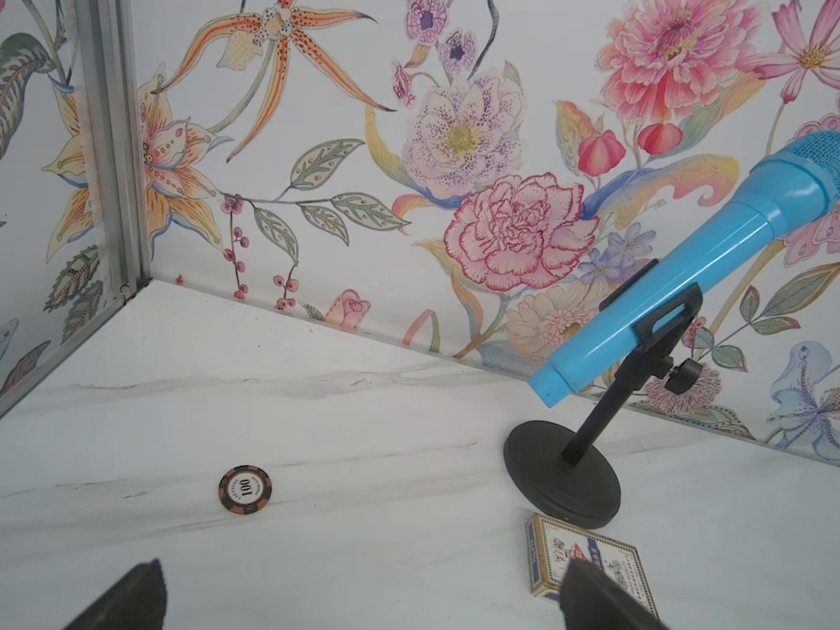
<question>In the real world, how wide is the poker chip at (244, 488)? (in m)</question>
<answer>about 0.040m</answer>
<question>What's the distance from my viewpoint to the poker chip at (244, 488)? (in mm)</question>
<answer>about 325mm</answer>
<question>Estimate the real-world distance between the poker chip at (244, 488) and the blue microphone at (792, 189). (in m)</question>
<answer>about 0.411m</answer>
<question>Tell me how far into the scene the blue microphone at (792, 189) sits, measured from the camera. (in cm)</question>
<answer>about 25.4cm</answer>
